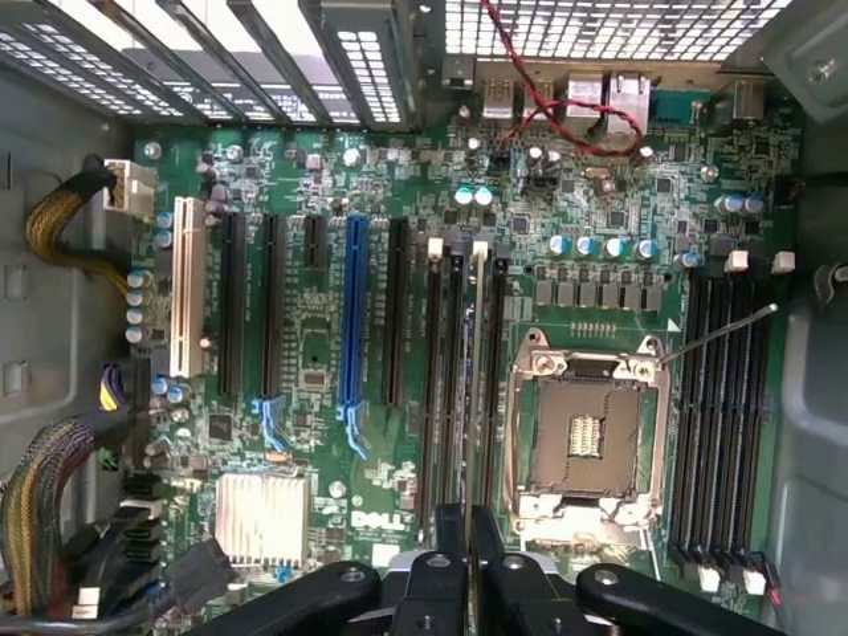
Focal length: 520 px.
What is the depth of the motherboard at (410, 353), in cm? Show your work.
Actual size: about 32.0 cm
Opposite edges: (134, 354), (780, 352)
Size in pixels = sqrt((780 - 134)^2 + (354 - 352)^2) = 646 px
Depth = focal length * actual size / size in pixels = 520 * 32.0 / 646 = 25.8 cm
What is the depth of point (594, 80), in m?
0.22
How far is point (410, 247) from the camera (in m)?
0.25
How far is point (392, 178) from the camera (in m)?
0.26
